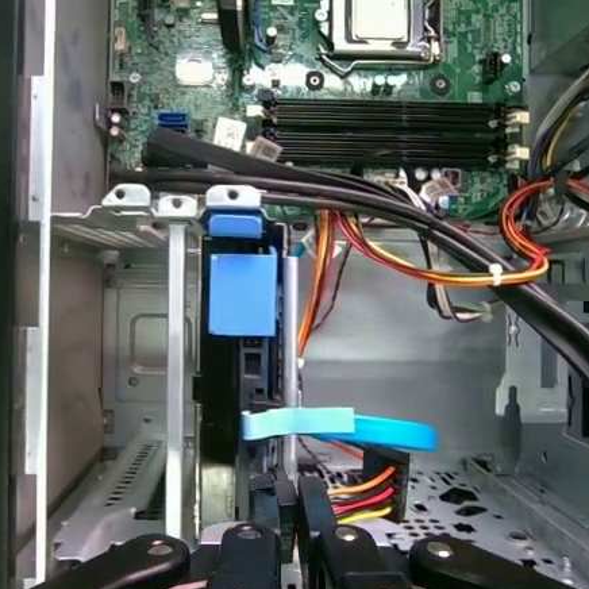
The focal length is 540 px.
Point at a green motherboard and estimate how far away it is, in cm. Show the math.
Location: (172, 62)
Edge pixels: (110, 60), (522, 60)
Size in pixels = 522 - 110 = 412 px
Actual size: about 24.8 cm
Depth = focal length * actual size / size in pixels = 540 * 24.8 / 412 = 32.5 cm
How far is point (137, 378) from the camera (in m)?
0.326
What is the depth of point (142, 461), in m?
0.275
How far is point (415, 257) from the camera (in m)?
0.335
